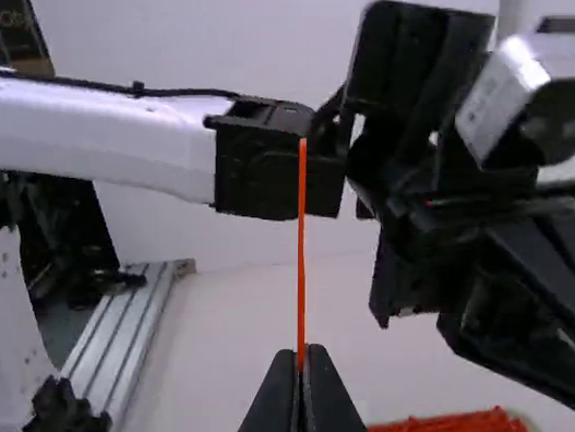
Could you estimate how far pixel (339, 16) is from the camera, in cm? 72.1 centimetres or so.
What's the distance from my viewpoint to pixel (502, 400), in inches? I'd estimate 22.4 inches.
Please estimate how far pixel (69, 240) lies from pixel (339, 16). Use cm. Somewhere around 186.2 centimetres.
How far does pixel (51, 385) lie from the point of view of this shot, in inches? Pixel (51, 385) sits about 16.6 inches away.
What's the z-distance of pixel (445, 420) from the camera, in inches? The depth is 21.4 inches.
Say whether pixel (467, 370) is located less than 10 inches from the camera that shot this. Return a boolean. false
